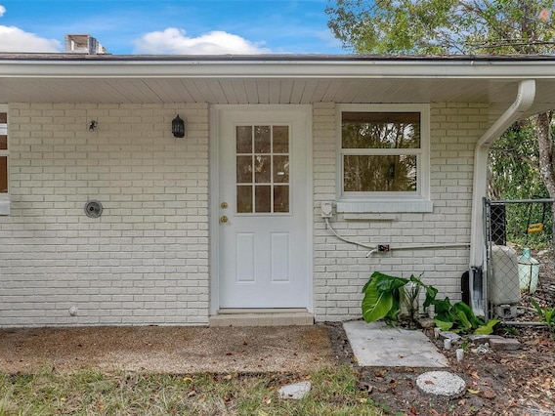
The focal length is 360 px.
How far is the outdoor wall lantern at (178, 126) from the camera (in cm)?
346.3
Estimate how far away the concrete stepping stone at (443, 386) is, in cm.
234.8
